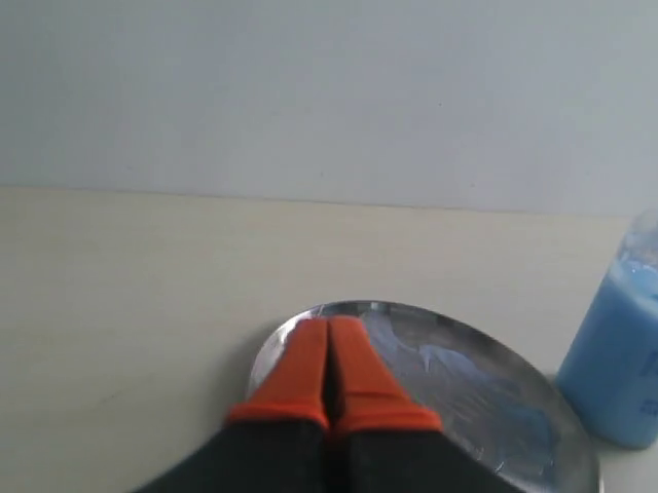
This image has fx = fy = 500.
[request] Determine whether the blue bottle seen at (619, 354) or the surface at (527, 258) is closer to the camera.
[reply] The blue bottle seen at (619, 354) is in front.
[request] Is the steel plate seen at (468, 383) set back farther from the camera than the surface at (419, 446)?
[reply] yes
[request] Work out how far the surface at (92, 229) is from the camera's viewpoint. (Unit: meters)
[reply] That's 0.55 m.
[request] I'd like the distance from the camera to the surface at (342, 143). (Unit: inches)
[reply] It's 28 in away.
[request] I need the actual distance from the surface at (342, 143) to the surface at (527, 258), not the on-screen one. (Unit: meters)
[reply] Straight line: 0.29 m.
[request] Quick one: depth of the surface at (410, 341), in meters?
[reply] It's about 0.46 m away.
